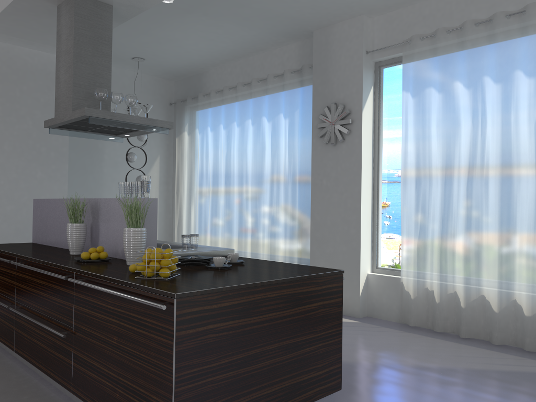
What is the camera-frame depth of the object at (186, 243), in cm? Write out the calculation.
Opposite edges: (186, 234), (186, 250)
Real size across the line of sight ~ 12.6 cm
Size in pixels = 250 - 234 = 16 px
Focal length ~ 460 px
Distance = focal length * real size / size in pixels = 460 * 12.6 / 16 = 362.2 cm
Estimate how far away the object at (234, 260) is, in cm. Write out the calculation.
Opposite edges: (225, 261), (244, 262)
Real size across the line of sight ~ 13.3 cm
Size in pixels = sqrt((244 - 225)**2 + (262 - 261)**2) = 19 px
Distance = focal length * real size / size in pixels = 460 * 13.3 / 19 = 322.0 cm
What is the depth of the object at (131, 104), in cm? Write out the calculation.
Opposite edges: (127, 94), (133, 114)
Real size across the line of sight ~ 20.5 cm
Size in pixels = sqrt((133 - 127)**2 + (114 - 94)**2) = 21 px
Distance = focal length * real size / size in pixels = 460 * 20.5 / 21 = 449.0 cm
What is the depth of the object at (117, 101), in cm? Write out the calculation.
Opposite edges: (116, 92), (116, 112)
Real size across the line of sight ~ 18.9 cm
Size in pixels = 112 - 92 = 20 px
Distance = focal length * real size / size in pixels = 460 * 18.9 / 20 = 434.7 cm
